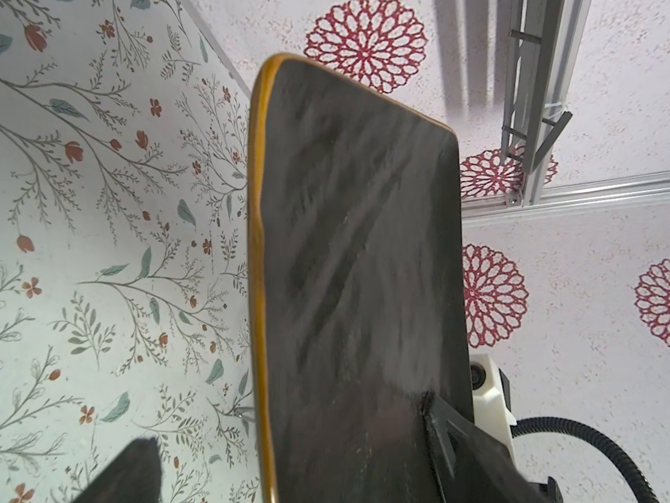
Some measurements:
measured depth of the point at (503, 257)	896 mm
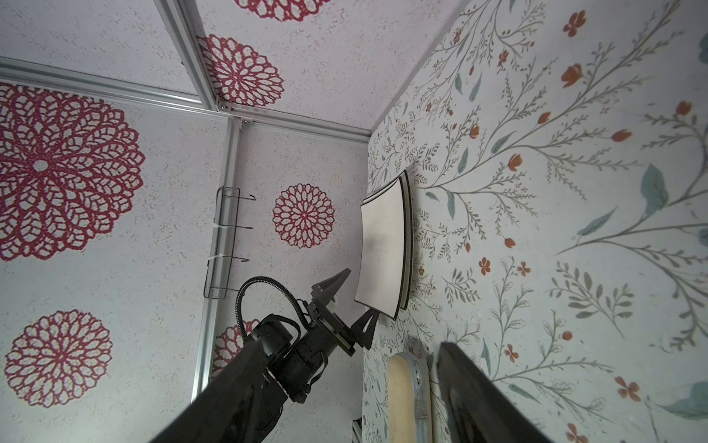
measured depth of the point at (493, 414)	61 mm
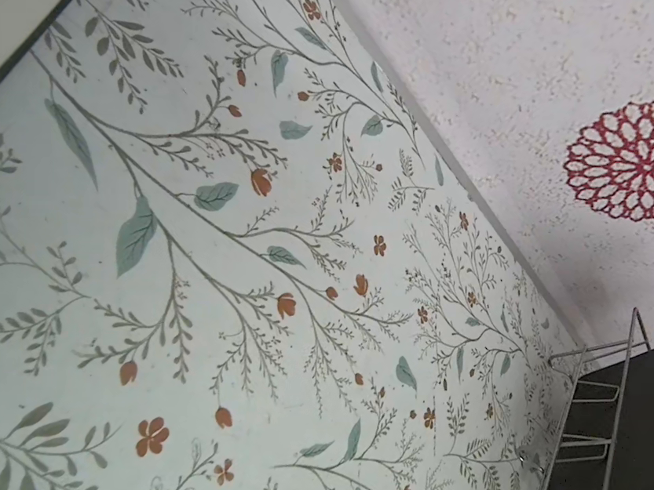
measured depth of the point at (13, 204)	255 mm
